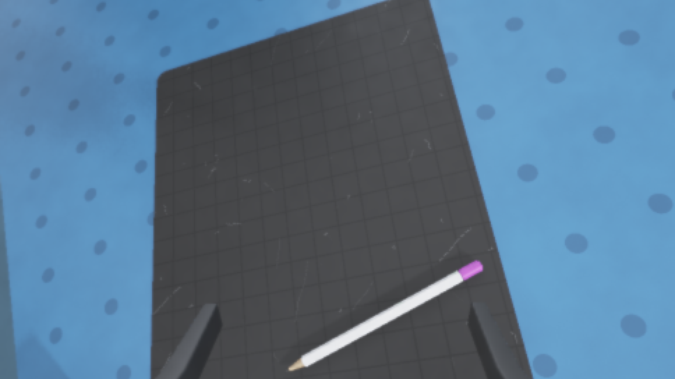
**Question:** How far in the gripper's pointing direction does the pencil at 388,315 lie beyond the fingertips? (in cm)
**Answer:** 8 cm along the approach axis.

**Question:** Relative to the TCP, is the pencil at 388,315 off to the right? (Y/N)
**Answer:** Y.

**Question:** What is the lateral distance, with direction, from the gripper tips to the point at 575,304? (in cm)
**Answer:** 14 cm right or so.

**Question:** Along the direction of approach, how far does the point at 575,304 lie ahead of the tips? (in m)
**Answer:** The point at 575,304: 0.08 m.

